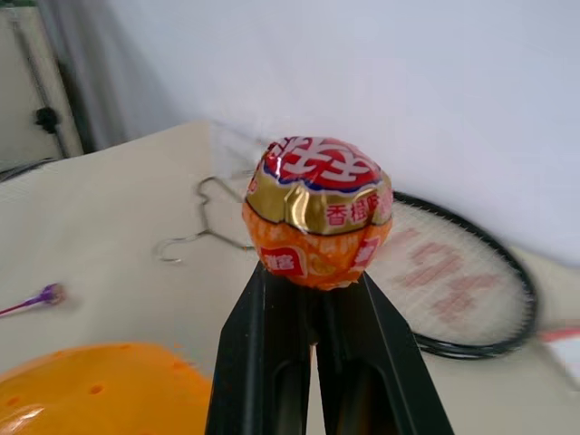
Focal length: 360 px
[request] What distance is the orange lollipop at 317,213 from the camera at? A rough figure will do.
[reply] 6 cm
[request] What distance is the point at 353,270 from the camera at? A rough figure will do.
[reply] 7 cm
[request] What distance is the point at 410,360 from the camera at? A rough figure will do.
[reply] 6 cm
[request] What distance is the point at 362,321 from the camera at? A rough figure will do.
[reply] 6 cm
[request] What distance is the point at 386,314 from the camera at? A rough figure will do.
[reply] 7 cm
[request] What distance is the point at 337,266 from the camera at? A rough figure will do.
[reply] 6 cm
